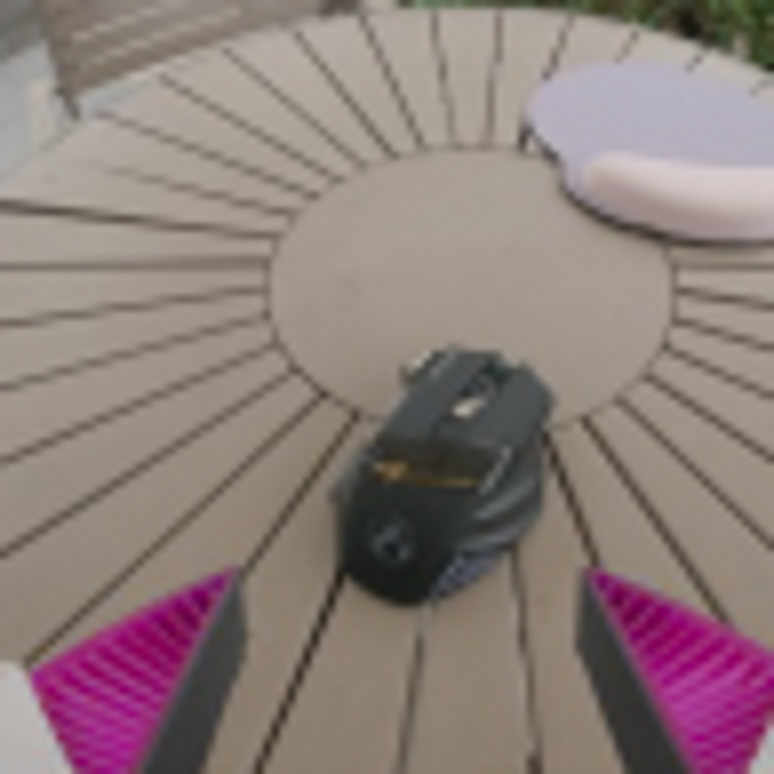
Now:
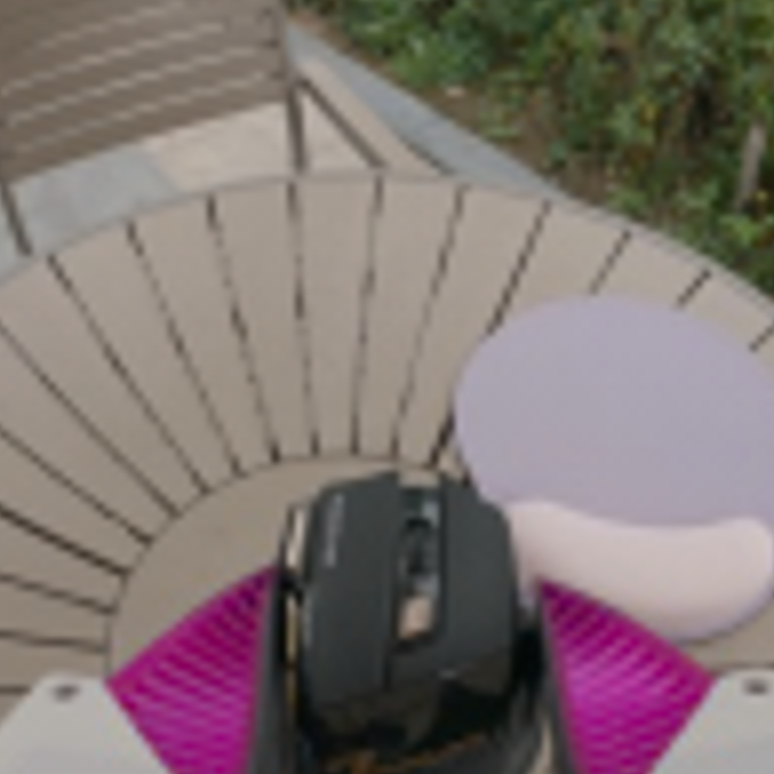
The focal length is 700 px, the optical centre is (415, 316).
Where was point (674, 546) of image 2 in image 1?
[720, 172]
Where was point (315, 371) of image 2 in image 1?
[411, 109]
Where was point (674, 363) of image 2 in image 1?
[692, 96]
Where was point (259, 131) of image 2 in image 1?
hidden
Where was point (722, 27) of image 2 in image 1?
out of view
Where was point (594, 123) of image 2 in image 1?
hidden
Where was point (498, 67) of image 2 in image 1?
hidden
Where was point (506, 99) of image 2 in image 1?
hidden
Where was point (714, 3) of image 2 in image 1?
out of view
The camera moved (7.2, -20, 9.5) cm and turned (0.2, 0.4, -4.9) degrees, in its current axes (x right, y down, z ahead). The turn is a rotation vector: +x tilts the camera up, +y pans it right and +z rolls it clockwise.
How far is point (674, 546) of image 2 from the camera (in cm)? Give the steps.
Same point in image 1: (720, 172)
Lens distortion: too large to triangulate
Depth ~ 34.0 cm
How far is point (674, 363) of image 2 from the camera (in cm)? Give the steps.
Same point in image 1: (692, 96)
Lens distortion: too large to triangulate
Depth ~ 46.0 cm
